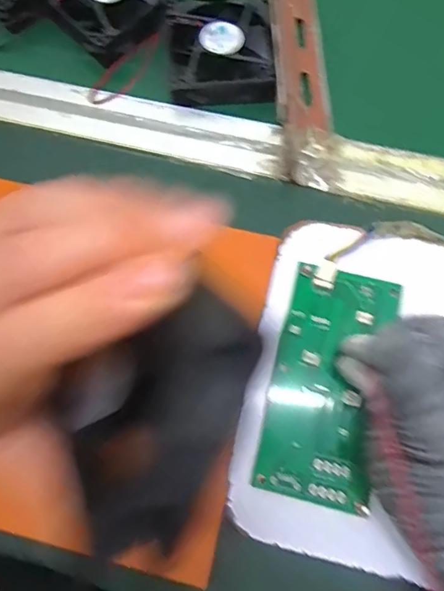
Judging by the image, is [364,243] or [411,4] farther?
[411,4]

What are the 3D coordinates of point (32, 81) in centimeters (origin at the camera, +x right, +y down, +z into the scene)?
(-14.7, -16.6, 36.9)

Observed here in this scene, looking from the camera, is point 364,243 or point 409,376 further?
point 364,243

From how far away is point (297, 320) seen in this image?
0.994 ft

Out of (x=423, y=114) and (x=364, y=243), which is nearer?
(x=364, y=243)

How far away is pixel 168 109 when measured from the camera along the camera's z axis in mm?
357

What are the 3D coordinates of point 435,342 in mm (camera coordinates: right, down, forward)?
(101, 22, 237)

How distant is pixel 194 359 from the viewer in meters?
0.125

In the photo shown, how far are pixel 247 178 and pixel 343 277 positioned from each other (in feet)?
0.335

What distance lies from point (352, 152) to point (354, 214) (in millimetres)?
50

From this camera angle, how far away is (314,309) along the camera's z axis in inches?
11.97

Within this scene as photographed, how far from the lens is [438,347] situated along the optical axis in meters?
0.236

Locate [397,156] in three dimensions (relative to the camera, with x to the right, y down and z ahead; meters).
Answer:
(0.126, -0.100, 0.353)

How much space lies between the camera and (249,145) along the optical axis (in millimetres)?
354

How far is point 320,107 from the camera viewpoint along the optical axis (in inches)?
14.05

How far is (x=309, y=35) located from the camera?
14.80 inches

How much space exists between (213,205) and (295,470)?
0.191m

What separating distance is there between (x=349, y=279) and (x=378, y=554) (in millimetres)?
154

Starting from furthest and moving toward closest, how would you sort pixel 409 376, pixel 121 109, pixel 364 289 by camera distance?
1. pixel 121 109
2. pixel 364 289
3. pixel 409 376

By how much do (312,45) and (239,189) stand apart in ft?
0.433

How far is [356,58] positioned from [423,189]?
0.203 m

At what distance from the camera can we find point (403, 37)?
1.537 feet

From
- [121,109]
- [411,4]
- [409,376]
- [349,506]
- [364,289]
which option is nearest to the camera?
[409,376]
